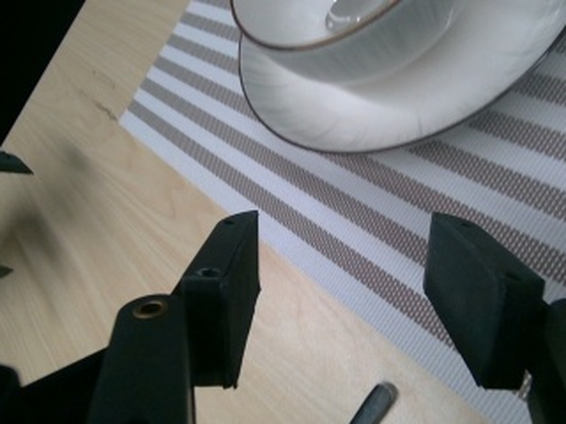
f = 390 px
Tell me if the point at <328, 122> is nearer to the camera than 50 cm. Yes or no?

yes

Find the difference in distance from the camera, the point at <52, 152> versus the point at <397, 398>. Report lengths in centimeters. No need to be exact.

25

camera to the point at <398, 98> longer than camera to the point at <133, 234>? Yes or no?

no

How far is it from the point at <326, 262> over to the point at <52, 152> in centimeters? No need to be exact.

35

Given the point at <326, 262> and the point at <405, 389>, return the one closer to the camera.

point at <405, 389>

